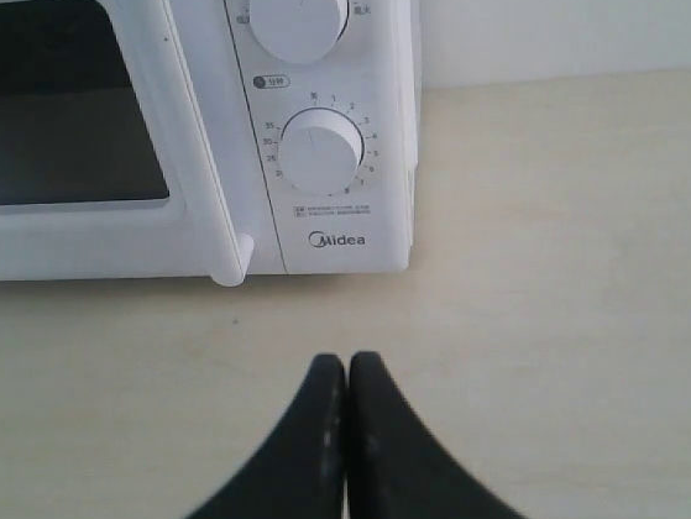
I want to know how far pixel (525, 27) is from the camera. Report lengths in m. Pixel (525, 27) sits about 0.594 m away.
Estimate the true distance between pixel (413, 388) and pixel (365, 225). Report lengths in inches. Roughly 3.9 in in a straight line.
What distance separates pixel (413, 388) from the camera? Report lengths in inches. 13.4 in.
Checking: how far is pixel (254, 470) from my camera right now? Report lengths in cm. 7.8 cm from the camera.
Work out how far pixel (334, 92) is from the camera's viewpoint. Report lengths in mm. Approximately 313 mm.
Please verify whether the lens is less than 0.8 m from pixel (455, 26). Yep.
